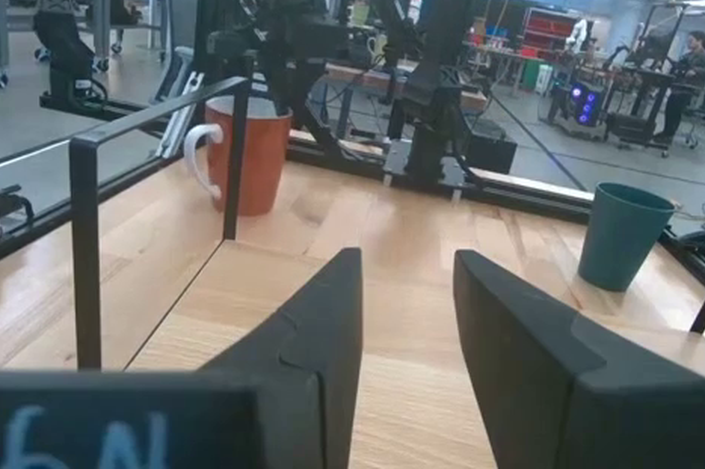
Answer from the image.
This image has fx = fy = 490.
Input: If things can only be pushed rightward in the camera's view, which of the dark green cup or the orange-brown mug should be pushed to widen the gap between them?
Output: the dark green cup
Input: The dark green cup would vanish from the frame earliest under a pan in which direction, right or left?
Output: left
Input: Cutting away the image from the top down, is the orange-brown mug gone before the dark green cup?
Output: yes
